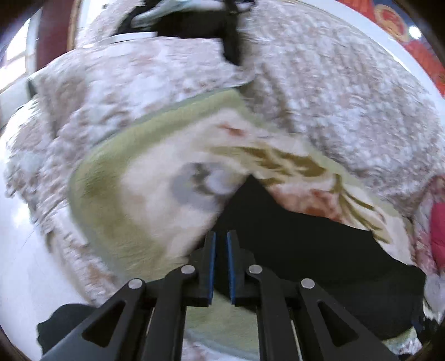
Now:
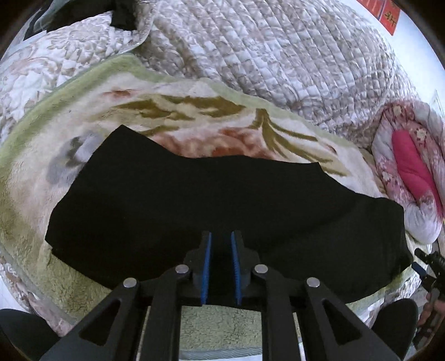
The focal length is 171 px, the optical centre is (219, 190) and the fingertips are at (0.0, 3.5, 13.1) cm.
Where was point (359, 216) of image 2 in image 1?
[392, 279]
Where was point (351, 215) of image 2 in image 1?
[386, 276]
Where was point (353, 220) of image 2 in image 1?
[387, 281]
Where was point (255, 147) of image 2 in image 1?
[334, 211]
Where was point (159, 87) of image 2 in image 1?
[269, 138]
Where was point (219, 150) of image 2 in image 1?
[310, 209]
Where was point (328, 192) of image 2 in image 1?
[375, 256]
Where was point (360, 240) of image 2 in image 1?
[388, 296]
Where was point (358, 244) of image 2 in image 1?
[386, 299]
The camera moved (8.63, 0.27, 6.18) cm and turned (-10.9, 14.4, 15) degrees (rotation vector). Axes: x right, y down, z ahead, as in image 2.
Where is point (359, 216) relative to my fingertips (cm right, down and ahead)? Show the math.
Same point in image 1: (392, 279)
Lens distortion: too large to triangulate
Depth by eye ≈ 22.0 cm
Right of the camera ≈ 24.1 cm
Down from the camera ≈ 4.5 cm
Offset = (right, down, depth) - fingertips = (24.1, 4.5, 22.0) - (0.0, 3.5, 13.1) = (24.1, 1.0, 8.9) cm
Between the fingers? no
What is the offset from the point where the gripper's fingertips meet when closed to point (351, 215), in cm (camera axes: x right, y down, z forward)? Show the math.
Same point in image 1: (386, 276)
Lens distortion: too large to triangulate
Depth by eye ≈ 21.4 cm
Right of the camera ≈ 21.2 cm
Down from the camera ≈ 4.0 cm
Offset = (right, down, depth) - fingertips = (21.2, 4.0, 21.4) - (0.0, 3.5, 13.1) = (21.2, 0.5, 8.3) cm
Between the fingers? no
